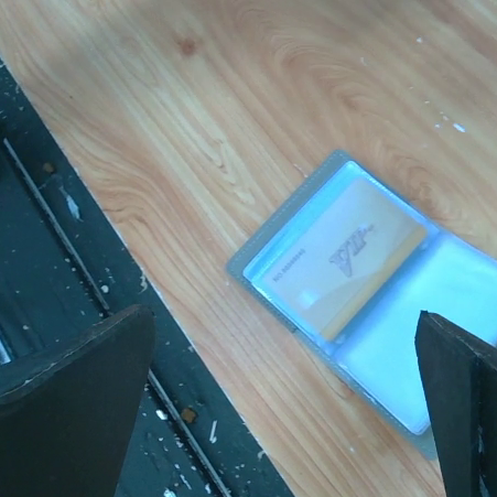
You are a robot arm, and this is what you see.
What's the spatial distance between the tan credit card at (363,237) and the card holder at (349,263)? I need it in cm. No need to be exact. I'd say 2 centimeters.
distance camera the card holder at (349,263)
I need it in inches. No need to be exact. The card holder at (349,263) sits about 11 inches away.
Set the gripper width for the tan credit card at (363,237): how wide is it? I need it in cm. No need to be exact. Approximately 5 centimeters.
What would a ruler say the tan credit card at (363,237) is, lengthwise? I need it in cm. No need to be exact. 9 centimeters or so.
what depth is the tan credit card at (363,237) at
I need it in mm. I'd say 273 millimeters.
